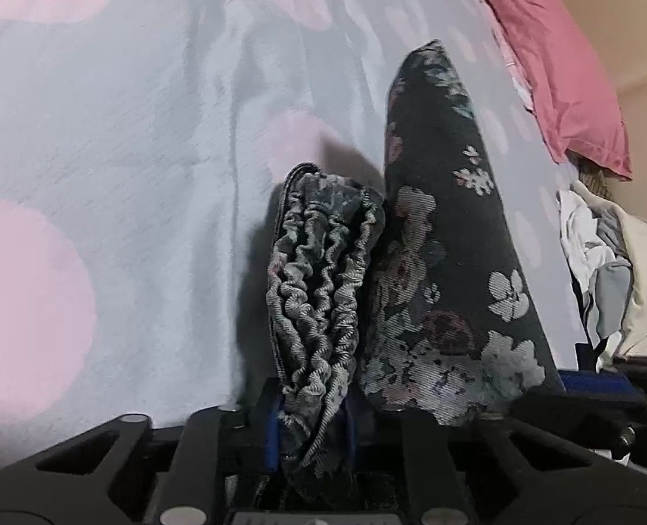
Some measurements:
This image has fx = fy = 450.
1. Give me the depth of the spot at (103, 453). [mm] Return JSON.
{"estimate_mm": 80}
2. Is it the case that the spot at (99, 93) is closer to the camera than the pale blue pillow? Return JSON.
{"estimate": null}
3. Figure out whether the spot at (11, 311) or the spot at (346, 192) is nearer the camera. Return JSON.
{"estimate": "spot at (11, 311)"}
